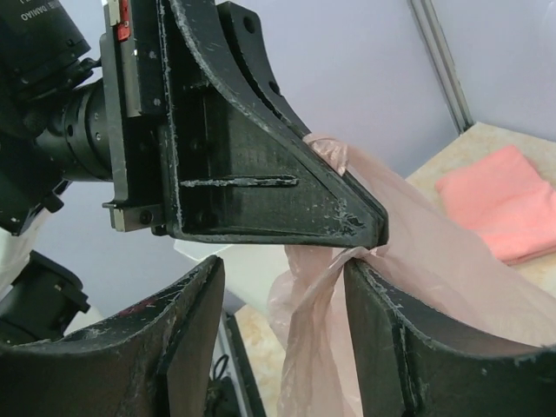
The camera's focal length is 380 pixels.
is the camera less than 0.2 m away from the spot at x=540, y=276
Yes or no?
no
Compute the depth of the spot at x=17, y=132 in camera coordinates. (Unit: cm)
The camera is 20.3 cm from the spot at x=17, y=132.
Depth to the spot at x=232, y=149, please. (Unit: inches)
Around 5.9 in.
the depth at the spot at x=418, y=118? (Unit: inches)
33.6 in from the camera.
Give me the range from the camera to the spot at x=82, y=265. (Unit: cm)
About 77.1 cm from the camera.
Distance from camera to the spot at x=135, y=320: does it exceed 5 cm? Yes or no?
yes
